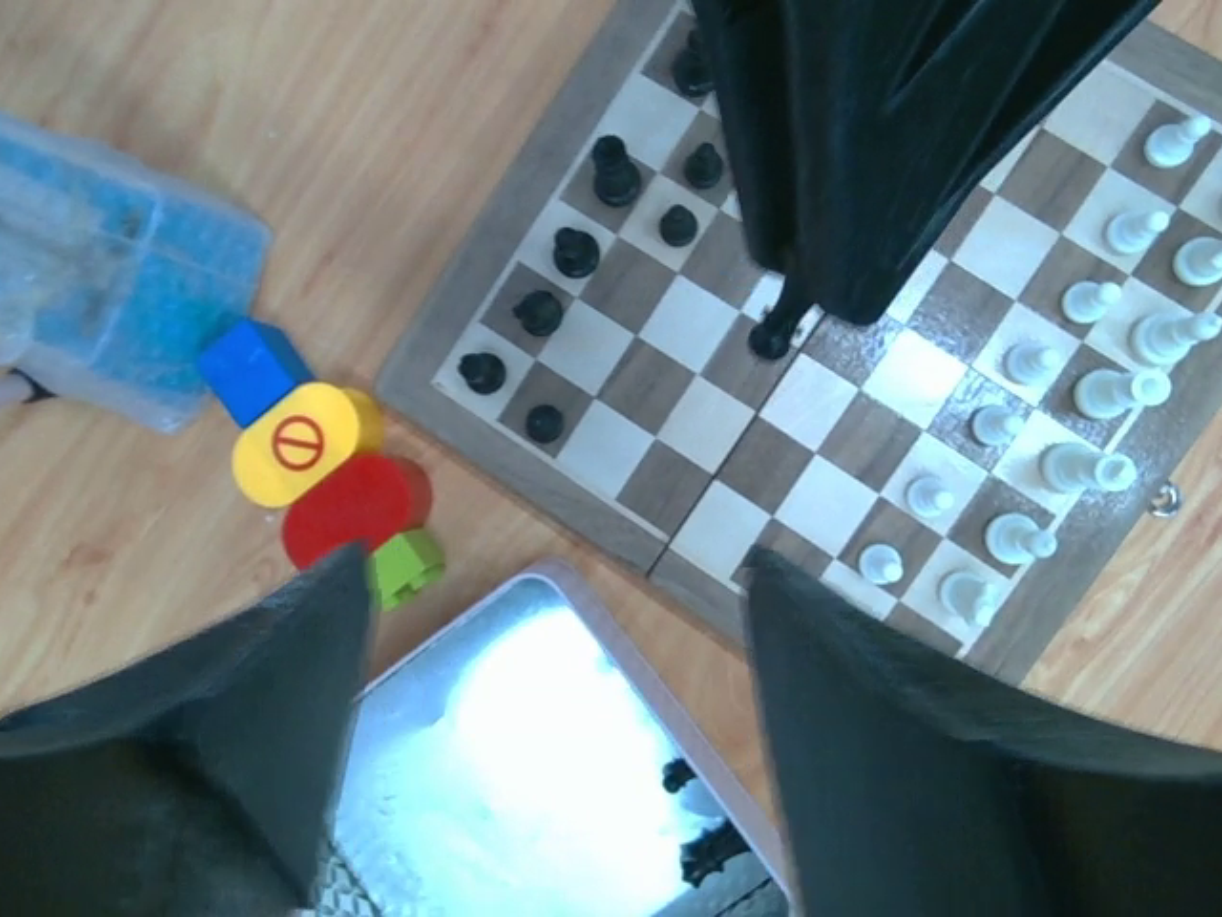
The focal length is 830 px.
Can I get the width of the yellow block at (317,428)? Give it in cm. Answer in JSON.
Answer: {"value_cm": 3.7}
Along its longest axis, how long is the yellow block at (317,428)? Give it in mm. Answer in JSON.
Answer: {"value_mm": 67}
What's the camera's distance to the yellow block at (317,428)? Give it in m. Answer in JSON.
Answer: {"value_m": 0.354}
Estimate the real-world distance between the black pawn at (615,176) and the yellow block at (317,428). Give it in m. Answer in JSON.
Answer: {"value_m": 0.163}
